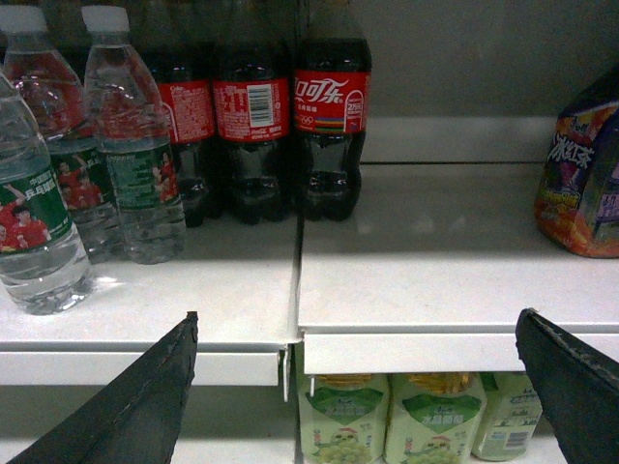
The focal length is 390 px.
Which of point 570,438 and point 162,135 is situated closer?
point 570,438

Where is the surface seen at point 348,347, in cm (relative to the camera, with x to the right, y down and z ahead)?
(2.5, 8.2, 29.5)

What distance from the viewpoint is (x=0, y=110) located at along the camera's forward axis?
25.8cm

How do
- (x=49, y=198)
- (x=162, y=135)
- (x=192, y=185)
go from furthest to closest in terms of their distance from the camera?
(x=192, y=185)
(x=162, y=135)
(x=49, y=198)

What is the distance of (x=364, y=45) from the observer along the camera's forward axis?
375 mm

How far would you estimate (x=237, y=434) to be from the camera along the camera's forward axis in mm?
503

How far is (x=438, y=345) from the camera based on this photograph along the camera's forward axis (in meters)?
0.295

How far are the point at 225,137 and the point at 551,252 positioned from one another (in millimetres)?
354

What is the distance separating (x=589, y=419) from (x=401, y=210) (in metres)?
0.415

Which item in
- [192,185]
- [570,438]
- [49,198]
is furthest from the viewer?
[192,185]

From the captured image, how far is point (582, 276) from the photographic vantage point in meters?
0.354

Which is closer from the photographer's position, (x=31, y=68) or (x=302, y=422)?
(x=31, y=68)

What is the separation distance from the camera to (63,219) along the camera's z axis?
0.306m

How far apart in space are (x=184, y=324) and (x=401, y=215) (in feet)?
1.320

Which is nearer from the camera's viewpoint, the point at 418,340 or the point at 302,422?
the point at 418,340

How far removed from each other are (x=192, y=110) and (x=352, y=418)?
35.6cm

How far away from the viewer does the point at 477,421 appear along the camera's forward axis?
1.326 ft

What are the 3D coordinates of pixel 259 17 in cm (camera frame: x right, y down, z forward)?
(-5.6, -22.0, 37.9)

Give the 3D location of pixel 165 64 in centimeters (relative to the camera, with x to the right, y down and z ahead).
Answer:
(-14.2, -16.7, 36.4)

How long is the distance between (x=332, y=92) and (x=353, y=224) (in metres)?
0.148

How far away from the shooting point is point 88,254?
0.377 m

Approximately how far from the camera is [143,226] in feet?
1.194

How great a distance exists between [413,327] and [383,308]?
0.029 meters
